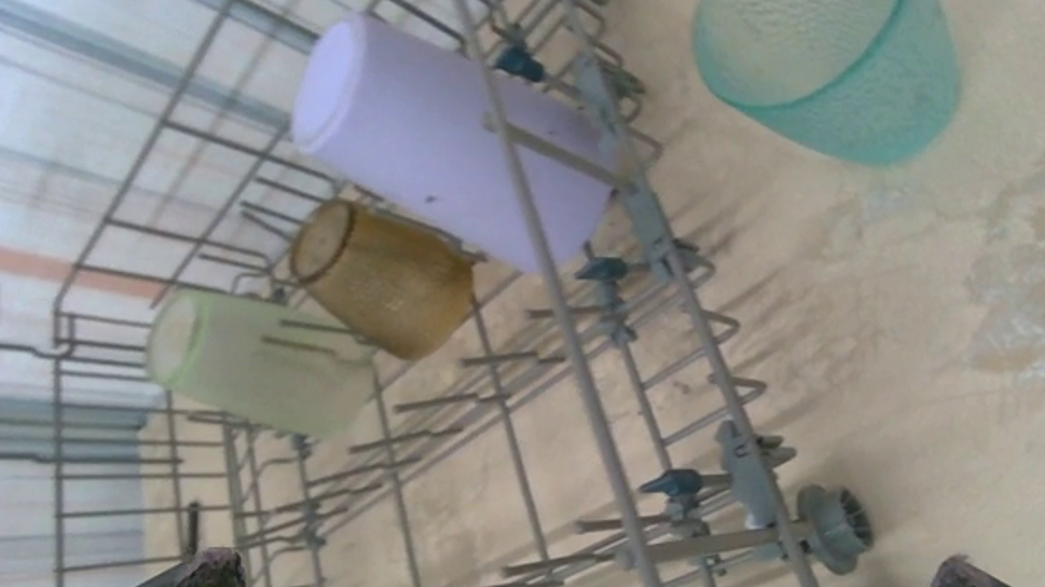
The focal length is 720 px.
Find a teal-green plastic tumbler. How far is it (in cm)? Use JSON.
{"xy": [823, 40], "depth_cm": 29.3}
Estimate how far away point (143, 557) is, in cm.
86.4
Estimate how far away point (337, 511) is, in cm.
51.4
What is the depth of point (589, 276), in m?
0.257
